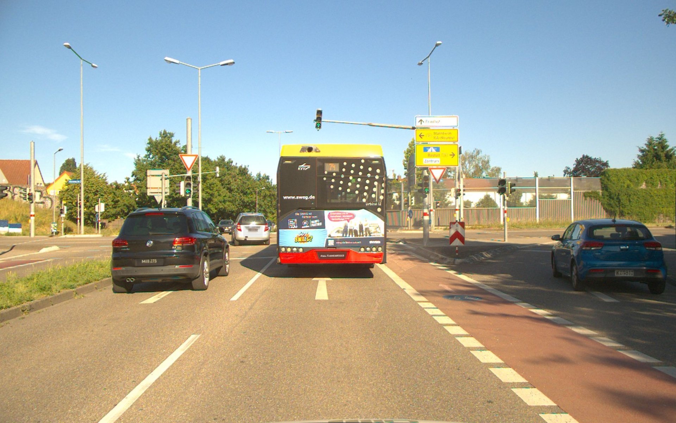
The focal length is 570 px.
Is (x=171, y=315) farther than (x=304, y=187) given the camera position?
No

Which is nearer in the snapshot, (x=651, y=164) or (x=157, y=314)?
(x=157, y=314)

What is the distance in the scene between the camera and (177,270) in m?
10.7

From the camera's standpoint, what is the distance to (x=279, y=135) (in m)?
51.4

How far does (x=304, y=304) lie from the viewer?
9595 mm

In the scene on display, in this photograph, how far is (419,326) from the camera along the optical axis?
788 centimetres

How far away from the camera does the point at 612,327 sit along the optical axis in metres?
7.92

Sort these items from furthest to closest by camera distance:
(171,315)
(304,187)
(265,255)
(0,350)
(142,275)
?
1. (265,255)
2. (304,187)
3. (142,275)
4. (171,315)
5. (0,350)

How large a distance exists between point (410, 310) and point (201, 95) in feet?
72.0

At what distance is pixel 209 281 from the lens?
12327mm

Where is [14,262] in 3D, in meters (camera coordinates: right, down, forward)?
(-12.46, 1.96, 21.53)

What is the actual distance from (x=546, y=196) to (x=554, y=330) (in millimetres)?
56978

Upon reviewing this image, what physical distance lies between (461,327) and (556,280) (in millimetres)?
6598

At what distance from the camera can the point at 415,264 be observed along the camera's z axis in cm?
1734

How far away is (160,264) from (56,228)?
183 feet

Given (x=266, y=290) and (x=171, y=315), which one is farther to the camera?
(x=266, y=290)

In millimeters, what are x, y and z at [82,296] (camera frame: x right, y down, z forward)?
(-5103, 1650, 11116)

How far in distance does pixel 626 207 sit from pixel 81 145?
52496 mm

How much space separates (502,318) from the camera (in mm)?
8514

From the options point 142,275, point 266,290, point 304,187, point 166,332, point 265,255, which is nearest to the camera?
point 166,332

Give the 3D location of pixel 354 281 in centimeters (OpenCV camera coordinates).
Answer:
(24, 160, 1299)

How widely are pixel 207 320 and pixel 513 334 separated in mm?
4269

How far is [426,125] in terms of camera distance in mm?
26195
